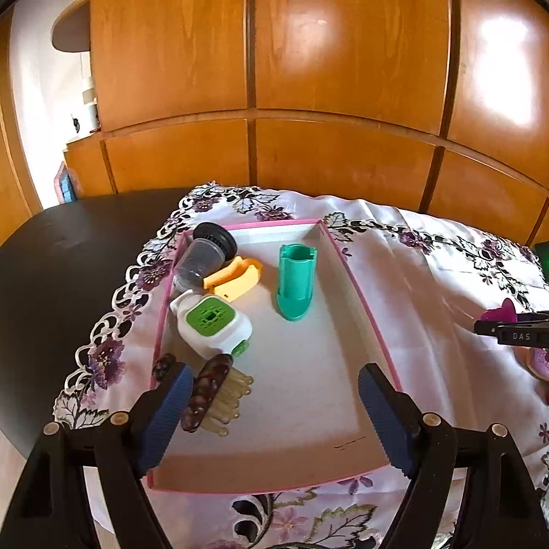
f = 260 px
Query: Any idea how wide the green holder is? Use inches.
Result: 1.4 in
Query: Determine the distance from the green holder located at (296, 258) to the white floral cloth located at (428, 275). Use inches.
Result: 8.0 in
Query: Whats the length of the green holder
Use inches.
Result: 3.0 in
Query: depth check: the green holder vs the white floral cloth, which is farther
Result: the white floral cloth
